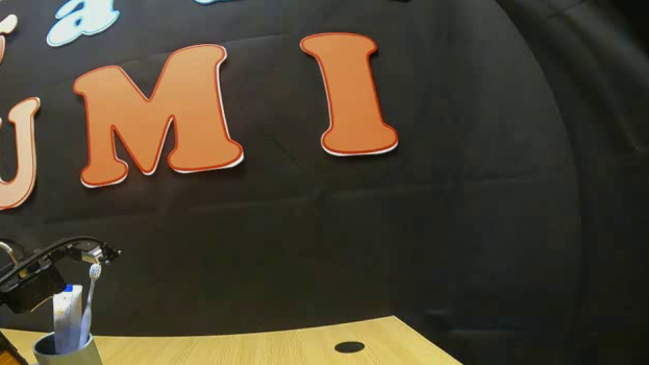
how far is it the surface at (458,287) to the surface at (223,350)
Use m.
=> About 0.528 meters.
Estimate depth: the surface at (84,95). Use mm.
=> About 598 millimeters.
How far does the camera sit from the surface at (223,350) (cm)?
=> About 53.7 centimeters.
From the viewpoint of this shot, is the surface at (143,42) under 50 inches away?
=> Yes.
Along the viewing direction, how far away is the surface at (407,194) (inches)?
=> About 26.3 inches.
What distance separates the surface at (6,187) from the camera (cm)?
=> About 56.2 centimeters.
